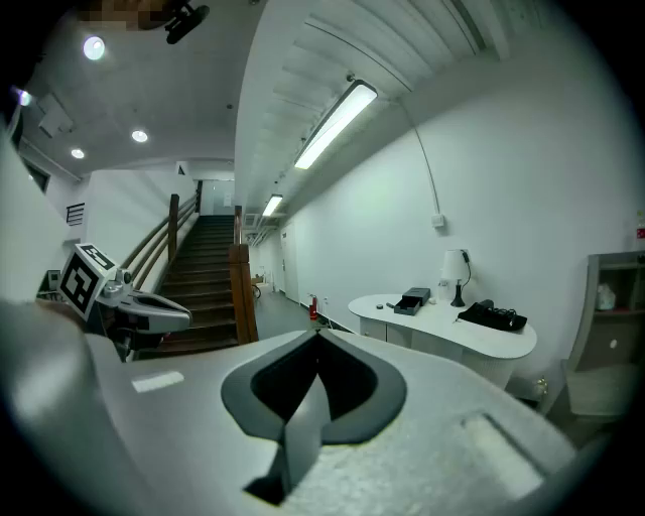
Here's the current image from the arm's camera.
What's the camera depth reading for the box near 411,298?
around 0.96 m
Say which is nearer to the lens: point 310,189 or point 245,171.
point 245,171
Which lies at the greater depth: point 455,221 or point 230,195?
point 230,195
